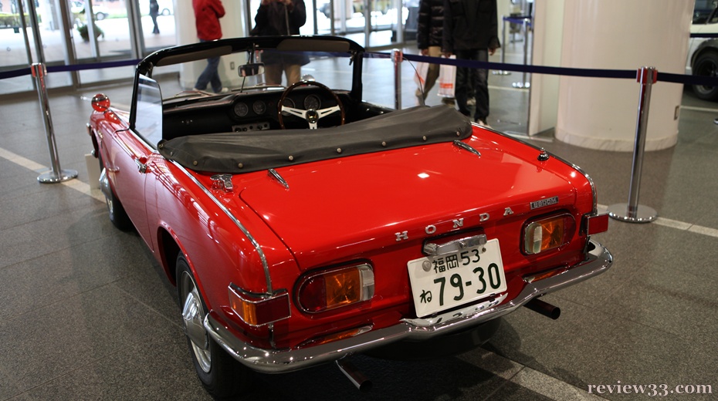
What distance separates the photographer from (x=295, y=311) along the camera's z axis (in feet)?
6.60

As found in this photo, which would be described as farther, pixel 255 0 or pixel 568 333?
pixel 255 0

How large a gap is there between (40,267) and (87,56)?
9.15m

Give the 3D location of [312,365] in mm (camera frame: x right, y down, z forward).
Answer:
(-147, 520, 1938)

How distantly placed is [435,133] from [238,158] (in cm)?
93

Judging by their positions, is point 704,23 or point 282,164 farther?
point 704,23

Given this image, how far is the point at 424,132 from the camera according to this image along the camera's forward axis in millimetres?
2834

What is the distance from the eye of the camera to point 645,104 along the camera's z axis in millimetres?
4102

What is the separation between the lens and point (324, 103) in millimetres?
3516

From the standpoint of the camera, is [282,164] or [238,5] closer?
[282,164]

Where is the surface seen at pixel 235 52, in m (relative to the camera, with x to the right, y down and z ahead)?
(-0.67, -0.81, 3.34)

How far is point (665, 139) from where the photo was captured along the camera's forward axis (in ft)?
19.9

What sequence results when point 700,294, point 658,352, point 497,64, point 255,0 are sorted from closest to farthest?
point 658,352, point 700,294, point 497,64, point 255,0

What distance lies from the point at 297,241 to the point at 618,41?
4798 millimetres

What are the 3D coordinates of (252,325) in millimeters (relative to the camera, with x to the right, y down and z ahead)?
(-338, 397, 1960)

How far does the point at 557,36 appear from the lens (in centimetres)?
685

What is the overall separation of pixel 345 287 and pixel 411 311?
0.93ft

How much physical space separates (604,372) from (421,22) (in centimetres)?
593

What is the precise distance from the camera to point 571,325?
298cm

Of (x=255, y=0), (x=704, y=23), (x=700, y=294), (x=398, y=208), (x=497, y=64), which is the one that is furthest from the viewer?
(x=255, y=0)

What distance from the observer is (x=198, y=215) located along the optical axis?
2221 millimetres

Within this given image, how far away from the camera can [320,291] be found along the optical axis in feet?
6.68

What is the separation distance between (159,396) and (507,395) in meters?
1.42
